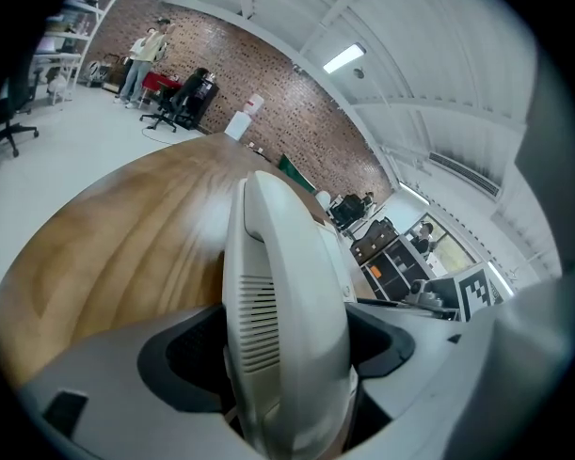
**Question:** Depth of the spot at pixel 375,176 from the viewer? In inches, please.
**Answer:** I'd say 155.3 in.

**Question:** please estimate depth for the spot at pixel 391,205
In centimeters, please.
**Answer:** About 427.5 cm.

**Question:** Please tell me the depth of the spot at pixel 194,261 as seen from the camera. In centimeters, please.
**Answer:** Close to 11.3 cm.

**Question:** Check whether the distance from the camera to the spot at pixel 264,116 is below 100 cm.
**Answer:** No

